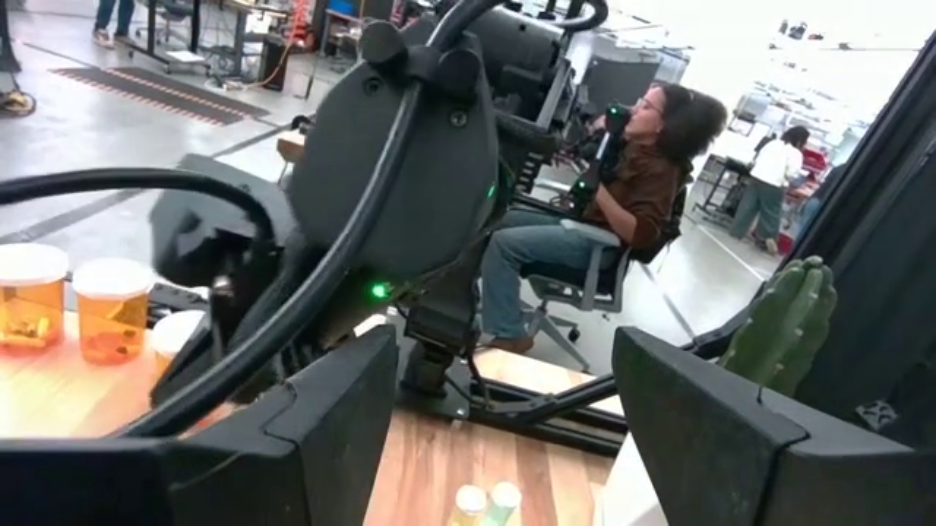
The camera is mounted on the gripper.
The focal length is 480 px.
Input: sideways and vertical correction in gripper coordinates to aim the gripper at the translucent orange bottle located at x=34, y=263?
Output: 30.2 centimeters to the left and 4.9 centimeters down
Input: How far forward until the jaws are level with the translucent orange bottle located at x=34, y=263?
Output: 19.7 centimeters
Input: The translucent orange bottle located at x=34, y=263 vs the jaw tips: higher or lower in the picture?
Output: higher
